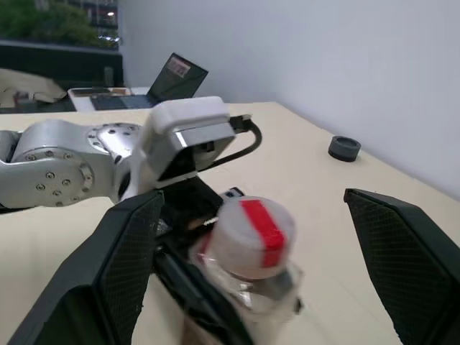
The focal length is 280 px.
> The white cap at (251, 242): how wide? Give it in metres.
0.036 m
